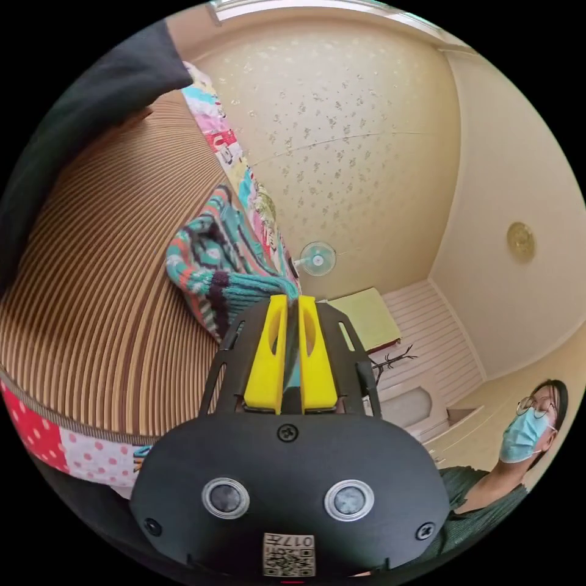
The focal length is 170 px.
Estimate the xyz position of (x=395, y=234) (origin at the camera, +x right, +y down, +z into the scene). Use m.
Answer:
(1.496, -0.964, 2.193)

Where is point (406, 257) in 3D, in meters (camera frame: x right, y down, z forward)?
(1.975, -0.739, 2.616)

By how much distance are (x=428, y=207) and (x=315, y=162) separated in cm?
177.8

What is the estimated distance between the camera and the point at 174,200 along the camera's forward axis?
313mm

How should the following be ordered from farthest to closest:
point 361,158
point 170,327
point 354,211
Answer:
point 354,211, point 361,158, point 170,327

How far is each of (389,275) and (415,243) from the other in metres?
0.791

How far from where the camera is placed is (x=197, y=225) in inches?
12.84

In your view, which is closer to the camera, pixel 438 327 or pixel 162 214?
pixel 162 214

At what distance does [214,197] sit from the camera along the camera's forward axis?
0.453 metres

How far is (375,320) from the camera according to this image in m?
2.849

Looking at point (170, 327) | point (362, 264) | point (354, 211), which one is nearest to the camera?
point (170, 327)

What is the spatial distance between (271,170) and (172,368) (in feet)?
5.945

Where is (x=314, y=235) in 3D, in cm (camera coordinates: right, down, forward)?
(24.6, -80.8, 211.0)

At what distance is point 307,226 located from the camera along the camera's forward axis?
78.09 inches

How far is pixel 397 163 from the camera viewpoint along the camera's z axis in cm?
137.6

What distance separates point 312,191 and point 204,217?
1.654 meters

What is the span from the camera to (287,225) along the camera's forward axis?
6.355 ft

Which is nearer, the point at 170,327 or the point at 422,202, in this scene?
the point at 170,327

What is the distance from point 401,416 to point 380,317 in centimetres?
181.6

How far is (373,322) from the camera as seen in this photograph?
9.329 feet

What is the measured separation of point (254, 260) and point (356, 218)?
6.108ft

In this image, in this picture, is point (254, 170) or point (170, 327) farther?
point (254, 170)

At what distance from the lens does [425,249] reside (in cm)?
250.7
